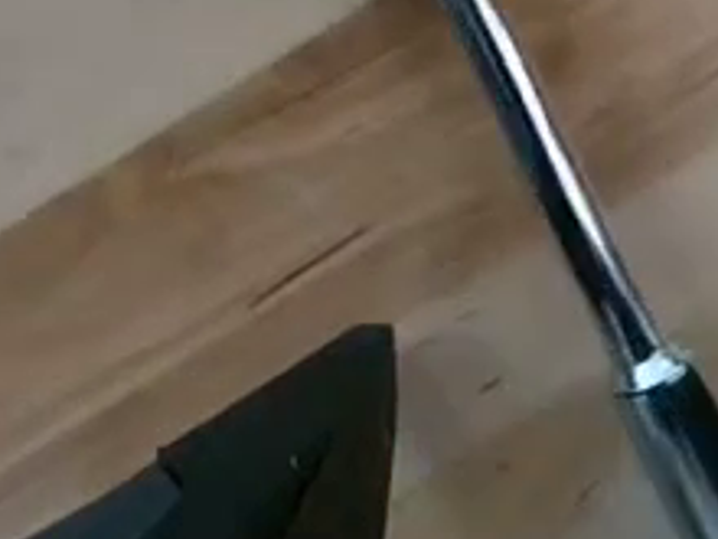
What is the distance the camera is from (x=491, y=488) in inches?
4.56

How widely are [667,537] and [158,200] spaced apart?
6.6 cm

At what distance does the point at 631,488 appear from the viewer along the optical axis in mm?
115

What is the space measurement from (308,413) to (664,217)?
4.7 centimetres

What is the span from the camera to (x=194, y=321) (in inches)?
4.50

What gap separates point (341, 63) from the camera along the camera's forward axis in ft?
0.357

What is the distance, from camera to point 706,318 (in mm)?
111

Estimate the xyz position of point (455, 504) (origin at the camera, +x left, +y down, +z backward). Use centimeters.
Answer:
(-1.1, 2.5, -11.6)

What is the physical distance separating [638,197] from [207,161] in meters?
0.045

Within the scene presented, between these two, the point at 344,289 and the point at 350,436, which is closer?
the point at 350,436

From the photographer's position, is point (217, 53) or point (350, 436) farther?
point (217, 53)

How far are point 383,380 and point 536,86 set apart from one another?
3.4 centimetres

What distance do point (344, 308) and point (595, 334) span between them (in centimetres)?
2.7

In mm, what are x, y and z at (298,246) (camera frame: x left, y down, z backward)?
(6, -3, -112)

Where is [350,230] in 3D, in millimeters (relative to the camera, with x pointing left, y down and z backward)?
(0, -4, -112)

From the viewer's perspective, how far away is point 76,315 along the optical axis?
0.115 metres

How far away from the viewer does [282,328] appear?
114 millimetres

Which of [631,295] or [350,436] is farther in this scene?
[631,295]

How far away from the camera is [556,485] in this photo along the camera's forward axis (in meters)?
0.115

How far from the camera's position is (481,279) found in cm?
11.2
